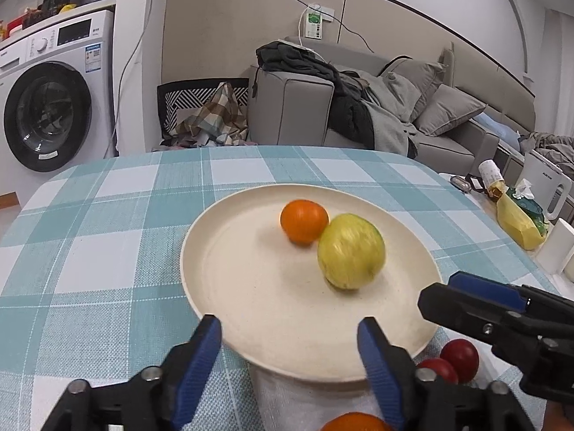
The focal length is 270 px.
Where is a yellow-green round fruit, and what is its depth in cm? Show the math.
Pixel: (351, 245)
Edges: (329, 281), (371, 223)
Size in pixels = √((371 − 329)² + (281 − 223)²) = 72 px
Actual size ≈ 4.9 cm
Depth = focal length × actual size ÷ size in pixels = 270 × 4.9 ÷ 72 = 18.4 cm
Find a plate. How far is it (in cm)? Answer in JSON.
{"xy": [280, 314], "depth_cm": 17.5}
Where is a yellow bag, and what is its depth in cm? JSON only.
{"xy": [514, 221], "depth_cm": 47.8}
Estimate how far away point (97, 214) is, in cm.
23.4
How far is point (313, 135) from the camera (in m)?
0.93
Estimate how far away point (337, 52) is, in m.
1.28
